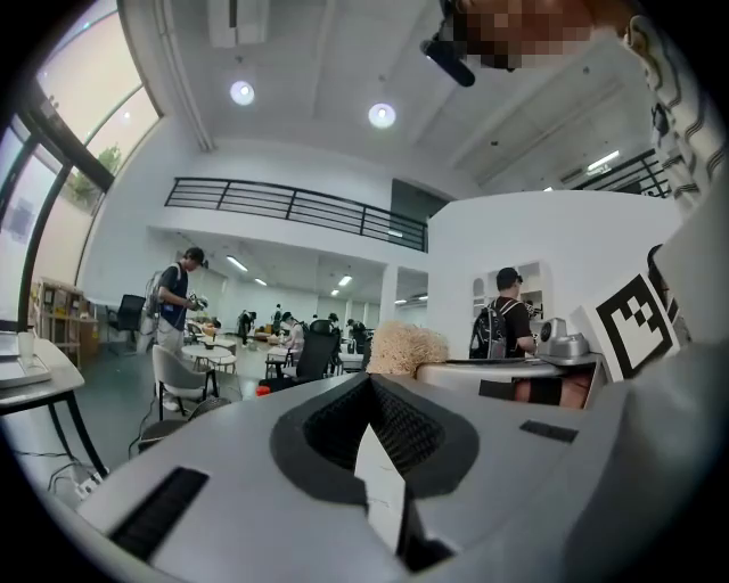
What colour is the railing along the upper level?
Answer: The railing is black.
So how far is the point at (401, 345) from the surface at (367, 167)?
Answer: 4.87 m
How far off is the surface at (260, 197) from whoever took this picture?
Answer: 3.00 m
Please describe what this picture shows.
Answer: A fisheye view from a gripper shows a spacious indoor room with several people, tables and chairs, large windows on the left, and an upper level with a railing.
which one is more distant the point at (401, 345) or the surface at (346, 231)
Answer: the surface at (346, 231)
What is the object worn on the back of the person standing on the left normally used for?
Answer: Carrying personal belongings.
